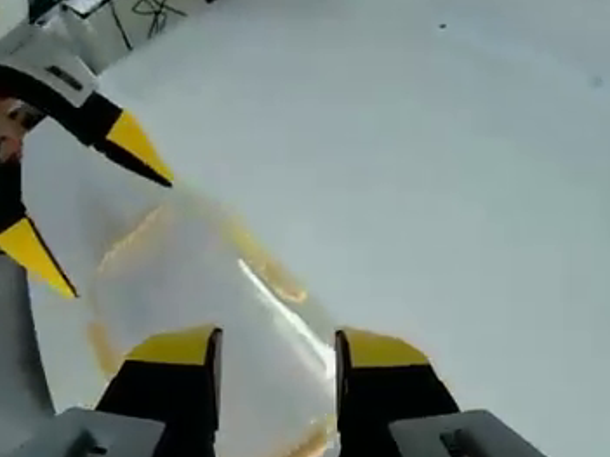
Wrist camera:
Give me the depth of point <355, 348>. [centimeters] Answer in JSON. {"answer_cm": 10.4}
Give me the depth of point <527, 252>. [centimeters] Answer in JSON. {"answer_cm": 23.0}
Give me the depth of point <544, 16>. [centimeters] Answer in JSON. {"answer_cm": 36.6}
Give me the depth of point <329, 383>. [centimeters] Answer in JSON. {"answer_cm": 22.2}
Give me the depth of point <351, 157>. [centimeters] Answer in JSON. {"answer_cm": 31.9}
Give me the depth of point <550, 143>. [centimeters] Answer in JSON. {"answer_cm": 26.9}
